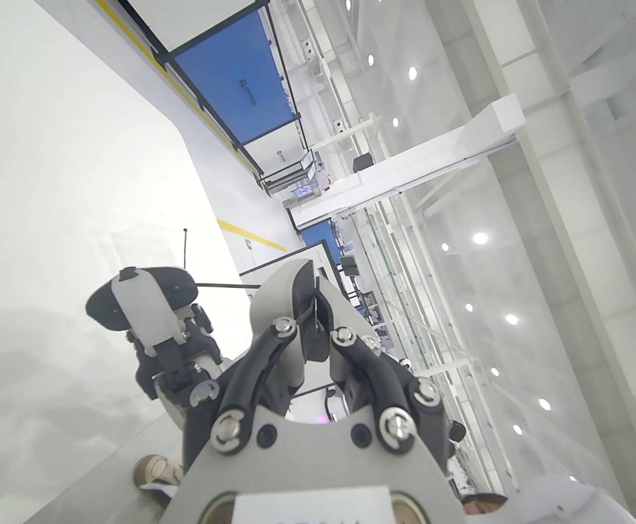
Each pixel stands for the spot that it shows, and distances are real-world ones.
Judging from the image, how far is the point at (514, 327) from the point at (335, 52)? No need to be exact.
~524 cm
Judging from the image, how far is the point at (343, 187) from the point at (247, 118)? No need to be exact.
~135 cm
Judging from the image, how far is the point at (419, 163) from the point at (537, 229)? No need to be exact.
~137 cm
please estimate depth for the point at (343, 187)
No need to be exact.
~292 cm
